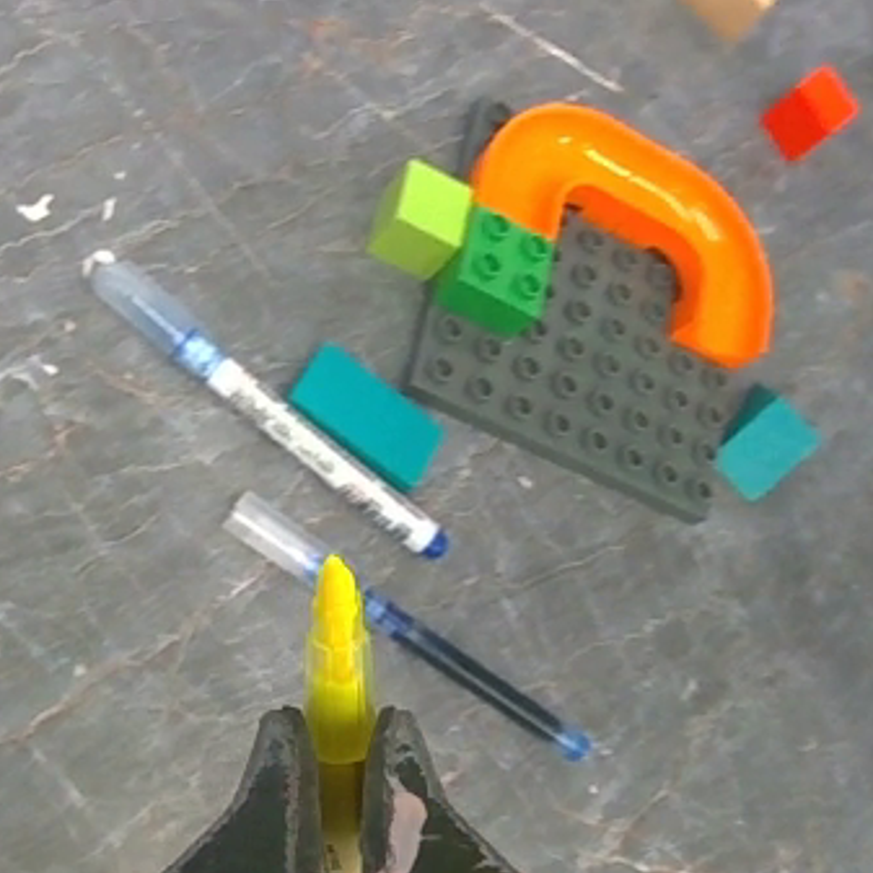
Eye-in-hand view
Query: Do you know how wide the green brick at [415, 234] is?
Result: I'd estimate 0.029 meters.
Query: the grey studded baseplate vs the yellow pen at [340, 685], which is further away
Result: I think the grey studded baseplate.
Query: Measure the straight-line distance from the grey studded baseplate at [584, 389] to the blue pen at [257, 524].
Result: Somewhere around 0.138 meters.
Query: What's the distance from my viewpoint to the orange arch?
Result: The camera is 0.398 meters from the orange arch.
